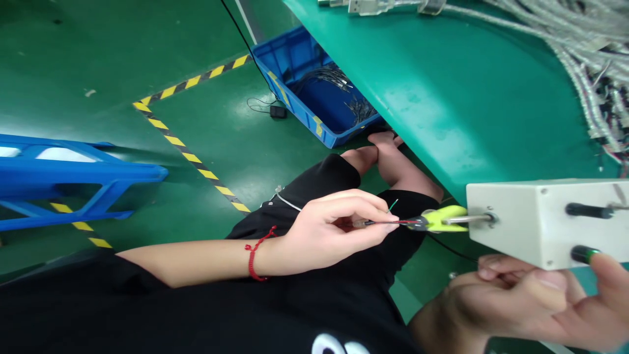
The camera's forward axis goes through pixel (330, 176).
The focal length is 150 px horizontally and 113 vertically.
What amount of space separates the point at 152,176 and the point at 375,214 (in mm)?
1245

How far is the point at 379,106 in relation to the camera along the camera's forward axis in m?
0.18

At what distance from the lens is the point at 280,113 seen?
843mm

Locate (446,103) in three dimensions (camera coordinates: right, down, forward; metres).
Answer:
(0.137, -0.115, 0.183)

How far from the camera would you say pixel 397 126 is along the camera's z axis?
0.589 ft

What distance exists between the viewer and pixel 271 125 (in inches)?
34.37

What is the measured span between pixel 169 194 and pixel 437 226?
1241 mm

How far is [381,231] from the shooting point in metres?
0.14

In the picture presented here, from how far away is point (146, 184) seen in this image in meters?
0.86

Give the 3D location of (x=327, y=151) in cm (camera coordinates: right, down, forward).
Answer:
(-1.7, -20.0, 92.6)

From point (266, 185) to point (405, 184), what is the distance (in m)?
0.74

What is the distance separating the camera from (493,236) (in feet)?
0.52

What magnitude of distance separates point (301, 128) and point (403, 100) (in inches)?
31.41

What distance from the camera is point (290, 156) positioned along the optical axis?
90.8 cm

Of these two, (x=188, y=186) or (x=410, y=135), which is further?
(x=188, y=186)

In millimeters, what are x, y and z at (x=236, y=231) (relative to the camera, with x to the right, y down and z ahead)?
(-183, 142, 301)

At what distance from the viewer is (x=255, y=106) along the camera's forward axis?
0.85 meters

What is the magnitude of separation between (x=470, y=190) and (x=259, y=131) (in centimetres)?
96.6

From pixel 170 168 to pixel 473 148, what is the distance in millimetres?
1245
